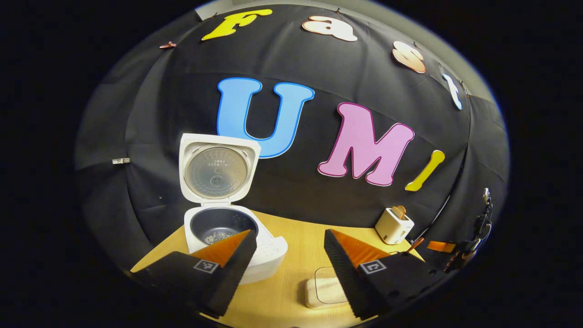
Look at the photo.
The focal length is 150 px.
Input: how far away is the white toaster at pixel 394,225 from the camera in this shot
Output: Close to 53.4cm.
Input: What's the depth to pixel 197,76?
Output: Pixel 197,76 sits about 37.9cm away.
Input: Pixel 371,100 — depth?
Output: 41.0cm from the camera.
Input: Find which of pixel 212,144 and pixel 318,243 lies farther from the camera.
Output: My answer is pixel 318,243.
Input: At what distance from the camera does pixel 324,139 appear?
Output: 48.4cm from the camera.
